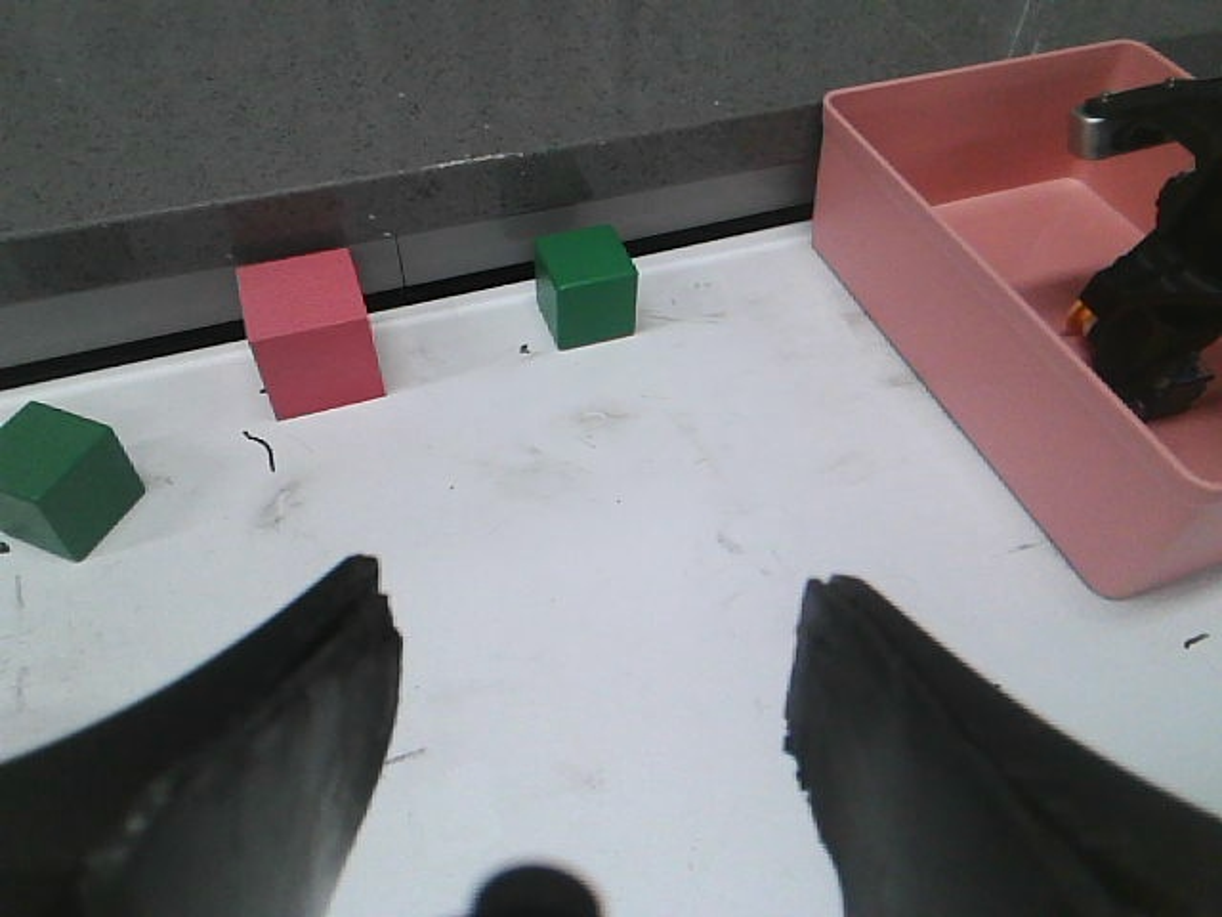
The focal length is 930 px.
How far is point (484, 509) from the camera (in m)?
0.475
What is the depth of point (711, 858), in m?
0.364
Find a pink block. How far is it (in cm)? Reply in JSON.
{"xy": [302, 306], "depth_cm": 48.3}
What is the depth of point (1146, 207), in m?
0.638
